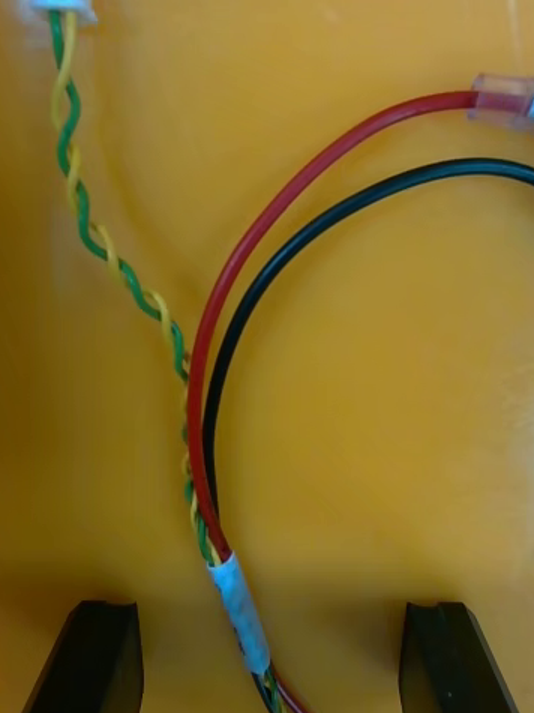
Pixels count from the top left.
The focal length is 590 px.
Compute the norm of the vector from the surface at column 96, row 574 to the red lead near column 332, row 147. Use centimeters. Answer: Somewhere around 7.7 cm.
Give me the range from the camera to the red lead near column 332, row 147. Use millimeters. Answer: That's 69 mm.
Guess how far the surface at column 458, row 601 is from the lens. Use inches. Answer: Close to 3.8 in.
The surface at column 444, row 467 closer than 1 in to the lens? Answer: Nope
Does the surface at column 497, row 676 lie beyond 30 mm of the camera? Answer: Yep
